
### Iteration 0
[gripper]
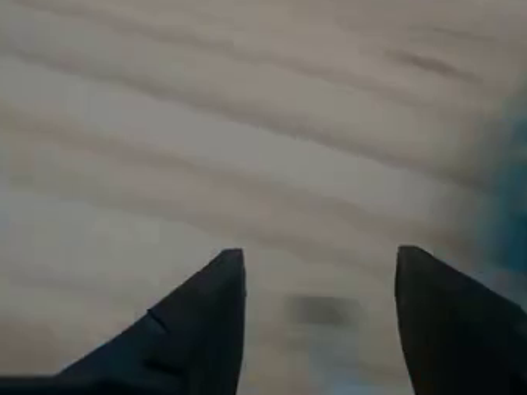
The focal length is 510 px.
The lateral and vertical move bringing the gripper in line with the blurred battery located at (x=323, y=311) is 1.5 cm right and 7.3 cm down.

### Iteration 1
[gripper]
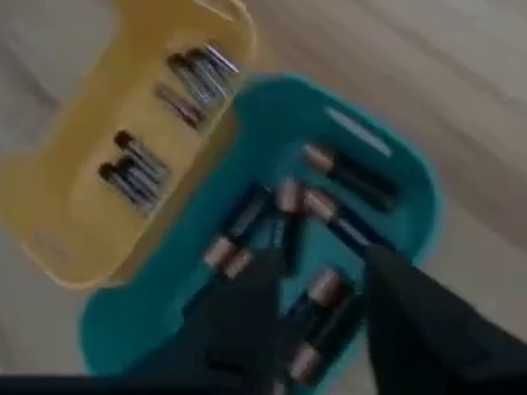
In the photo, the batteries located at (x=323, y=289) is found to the right of the gripper.
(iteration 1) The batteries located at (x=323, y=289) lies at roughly 23.6 cm from the camera.
